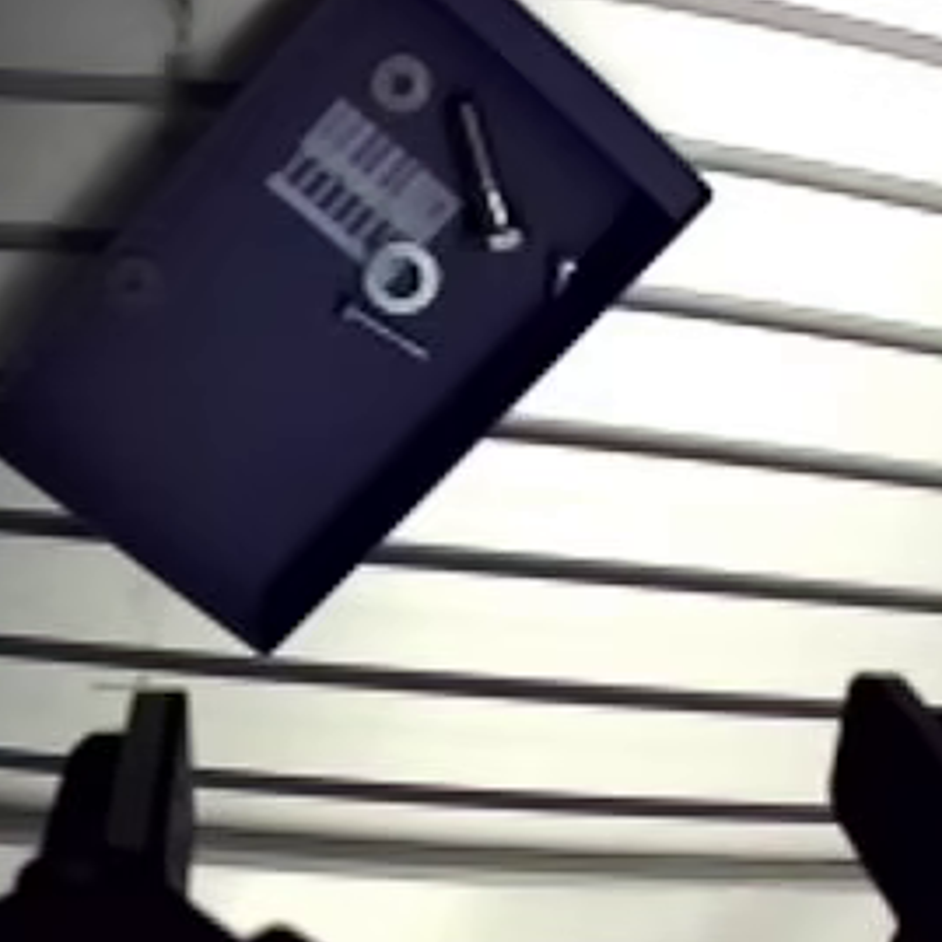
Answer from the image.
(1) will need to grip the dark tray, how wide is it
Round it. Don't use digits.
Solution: thirteen centimetres
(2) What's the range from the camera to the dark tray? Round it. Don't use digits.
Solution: forty-four centimetres
